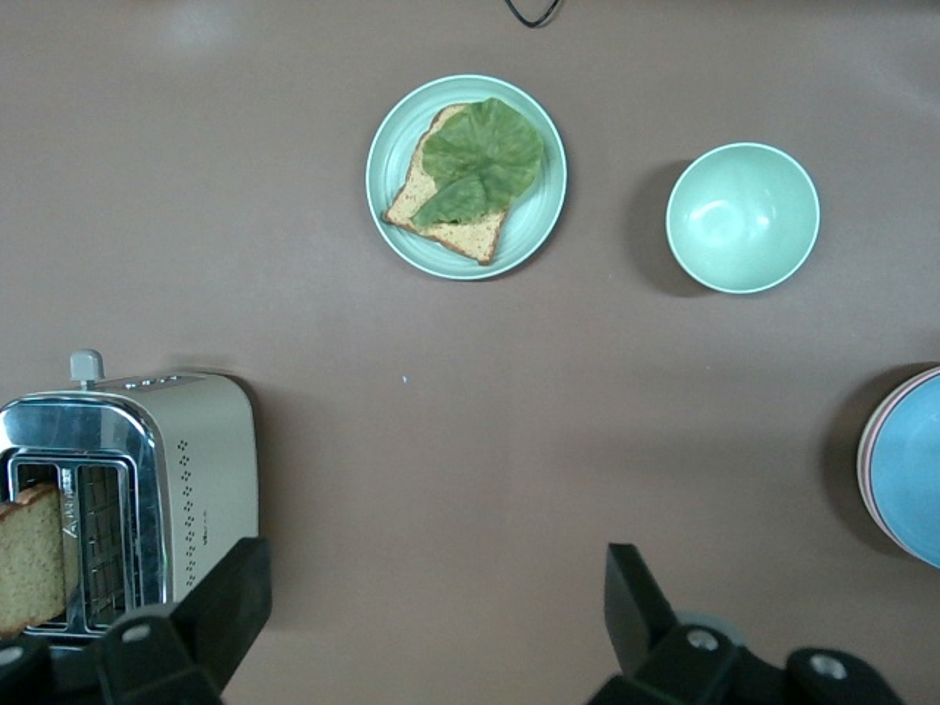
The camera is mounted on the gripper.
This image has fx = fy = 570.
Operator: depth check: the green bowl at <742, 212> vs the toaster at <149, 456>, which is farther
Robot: green bowl
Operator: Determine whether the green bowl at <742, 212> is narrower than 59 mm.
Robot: no
